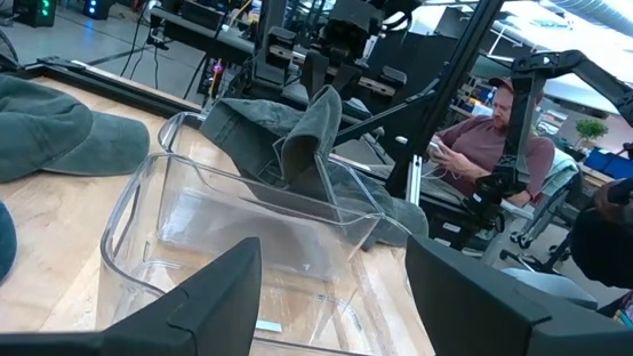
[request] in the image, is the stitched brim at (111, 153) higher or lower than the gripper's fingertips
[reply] Higher
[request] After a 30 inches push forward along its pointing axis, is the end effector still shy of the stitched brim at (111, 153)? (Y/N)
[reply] N
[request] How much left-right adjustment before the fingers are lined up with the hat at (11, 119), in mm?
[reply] 297 millimetres left
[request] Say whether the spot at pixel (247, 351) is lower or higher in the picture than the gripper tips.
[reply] Lower
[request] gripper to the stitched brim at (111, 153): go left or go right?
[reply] Left
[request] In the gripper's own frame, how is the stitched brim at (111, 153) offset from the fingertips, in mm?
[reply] 240 millimetres left, 65 millimetres down, 345 millimetres forward
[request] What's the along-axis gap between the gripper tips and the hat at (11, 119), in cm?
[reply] 27.1 centimetres
